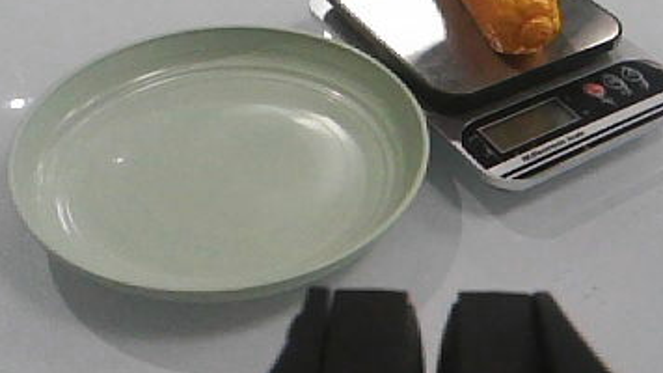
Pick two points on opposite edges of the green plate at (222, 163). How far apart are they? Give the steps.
True span ≈ 19.0 cm
Edge pixels: (10, 164), (425, 164)
Apparent span = 425 - 10 = 415 px
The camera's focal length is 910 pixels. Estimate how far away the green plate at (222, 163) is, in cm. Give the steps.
Depth = focal length × true span / apparent span = 910 × 19.0 / 415 = 41.7 cm
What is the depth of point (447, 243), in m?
0.44
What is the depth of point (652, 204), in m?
0.47
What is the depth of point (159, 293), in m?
0.37
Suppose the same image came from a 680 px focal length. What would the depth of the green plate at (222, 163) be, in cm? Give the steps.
Depth = focal length × true span / apparent span = 680 × 19.0 / 415 = 31.1 cm
